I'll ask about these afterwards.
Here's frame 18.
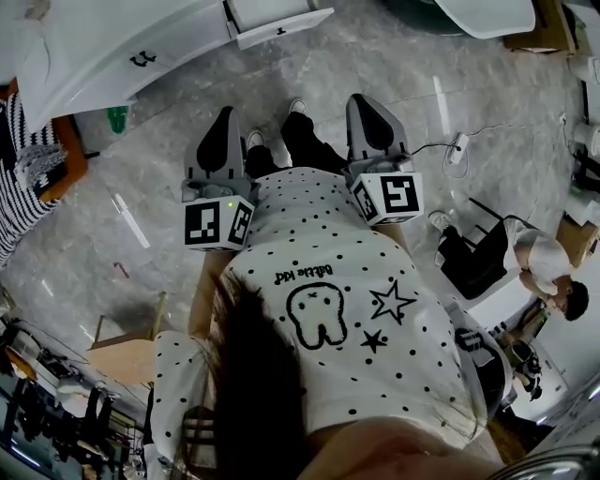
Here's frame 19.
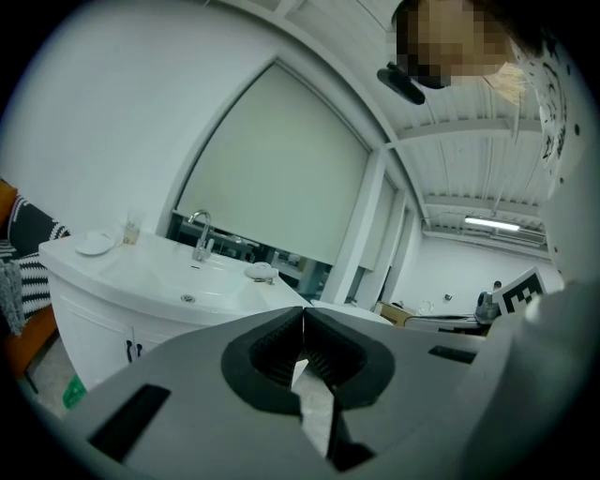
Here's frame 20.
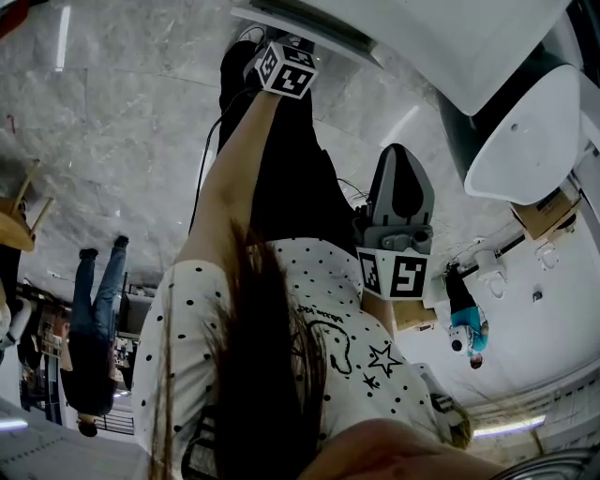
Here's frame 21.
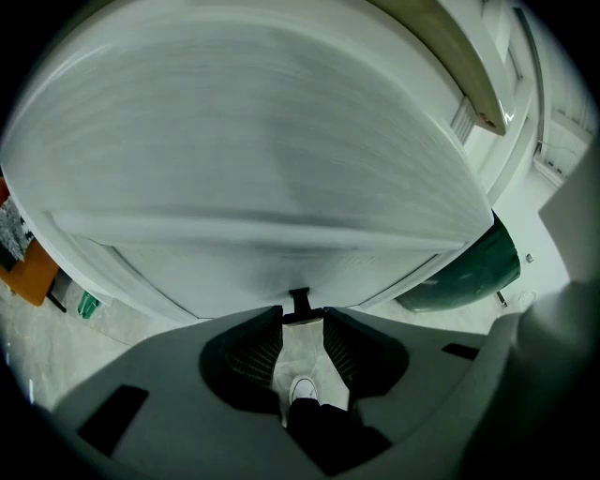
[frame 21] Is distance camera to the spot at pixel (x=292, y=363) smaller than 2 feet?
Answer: yes
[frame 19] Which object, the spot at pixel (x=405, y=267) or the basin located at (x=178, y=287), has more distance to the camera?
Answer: the spot at pixel (x=405, y=267)
